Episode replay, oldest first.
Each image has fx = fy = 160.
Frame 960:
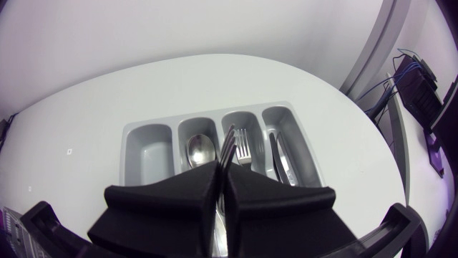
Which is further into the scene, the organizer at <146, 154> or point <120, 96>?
Point <120, 96>.
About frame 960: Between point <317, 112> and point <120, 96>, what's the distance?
Approx. 48.1 centimeters.
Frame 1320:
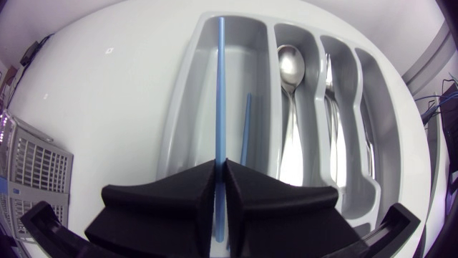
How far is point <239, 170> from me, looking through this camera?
Approx. 7.5 centimeters.
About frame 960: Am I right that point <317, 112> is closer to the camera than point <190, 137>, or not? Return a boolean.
False
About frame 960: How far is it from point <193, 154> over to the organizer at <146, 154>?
Approx. 9.2 centimeters.
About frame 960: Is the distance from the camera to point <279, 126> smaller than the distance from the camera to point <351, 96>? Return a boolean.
True
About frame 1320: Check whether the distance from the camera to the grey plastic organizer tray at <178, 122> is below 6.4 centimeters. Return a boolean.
False
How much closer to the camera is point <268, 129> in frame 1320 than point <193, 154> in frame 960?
11.5 centimeters.
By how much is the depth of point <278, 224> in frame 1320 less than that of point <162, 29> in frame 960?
32.8 centimeters.
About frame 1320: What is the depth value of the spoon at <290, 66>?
Approx. 18.5 centimeters.
